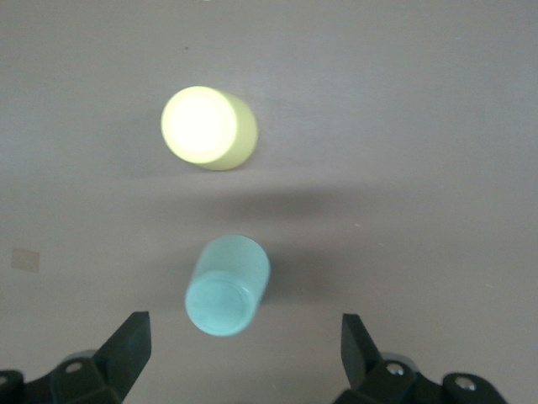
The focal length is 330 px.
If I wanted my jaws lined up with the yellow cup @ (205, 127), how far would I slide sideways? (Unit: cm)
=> Something like 3.7cm to the left.
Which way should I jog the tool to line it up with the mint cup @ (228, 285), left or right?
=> Pretty sure it's left.
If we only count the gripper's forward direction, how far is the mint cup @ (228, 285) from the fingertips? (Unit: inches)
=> 3.6in ahead.
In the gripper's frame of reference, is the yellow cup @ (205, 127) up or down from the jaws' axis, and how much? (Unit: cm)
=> It's 10.6cm up.
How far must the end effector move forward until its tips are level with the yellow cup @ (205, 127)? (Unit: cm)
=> Close to 8.9cm.
